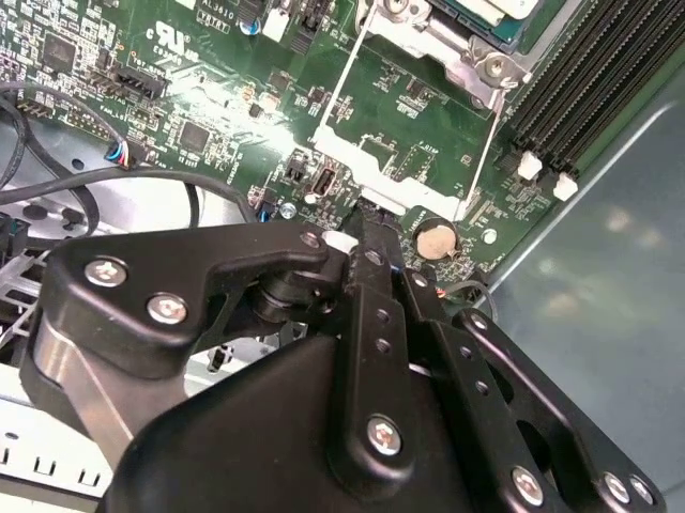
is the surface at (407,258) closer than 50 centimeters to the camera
Yep
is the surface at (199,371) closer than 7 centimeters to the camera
Nope
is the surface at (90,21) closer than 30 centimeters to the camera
Yep
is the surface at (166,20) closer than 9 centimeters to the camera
Nope
